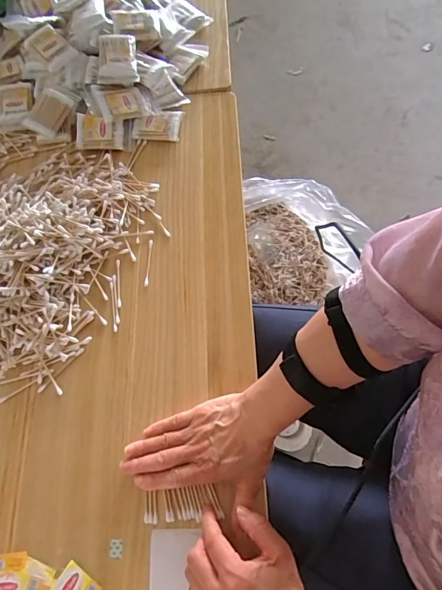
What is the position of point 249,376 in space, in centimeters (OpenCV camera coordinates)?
(3.5, 10.2, 49.8)

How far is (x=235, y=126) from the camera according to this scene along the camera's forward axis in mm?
687

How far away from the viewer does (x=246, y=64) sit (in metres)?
1.510

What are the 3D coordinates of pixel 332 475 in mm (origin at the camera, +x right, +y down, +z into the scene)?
(132, 216, 478)

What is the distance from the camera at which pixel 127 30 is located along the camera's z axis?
692 mm

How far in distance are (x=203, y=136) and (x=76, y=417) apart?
0.485 metres

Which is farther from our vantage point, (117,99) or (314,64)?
(314,64)

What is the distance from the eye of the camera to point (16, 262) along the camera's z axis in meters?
0.528

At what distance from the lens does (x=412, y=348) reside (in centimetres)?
31.6

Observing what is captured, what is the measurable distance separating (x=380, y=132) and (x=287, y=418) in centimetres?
127.3

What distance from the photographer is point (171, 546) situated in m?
0.429

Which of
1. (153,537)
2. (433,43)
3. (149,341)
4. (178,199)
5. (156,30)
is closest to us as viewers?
(153,537)

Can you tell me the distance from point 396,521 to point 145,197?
52.6 centimetres

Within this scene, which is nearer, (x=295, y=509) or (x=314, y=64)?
(x=295, y=509)

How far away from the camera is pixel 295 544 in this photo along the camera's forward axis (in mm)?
417

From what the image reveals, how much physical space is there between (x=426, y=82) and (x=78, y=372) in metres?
1.542

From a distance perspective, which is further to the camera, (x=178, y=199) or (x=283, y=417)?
(x=178, y=199)

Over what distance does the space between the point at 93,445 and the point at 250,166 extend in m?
1.118

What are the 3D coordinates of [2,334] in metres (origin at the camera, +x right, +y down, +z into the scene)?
(-0.288, 0.052, 0.523)

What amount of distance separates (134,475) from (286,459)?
197mm

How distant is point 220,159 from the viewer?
65.1 cm

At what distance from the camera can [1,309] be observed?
1.746ft

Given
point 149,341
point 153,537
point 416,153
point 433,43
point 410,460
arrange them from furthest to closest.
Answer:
point 433,43, point 416,153, point 149,341, point 153,537, point 410,460
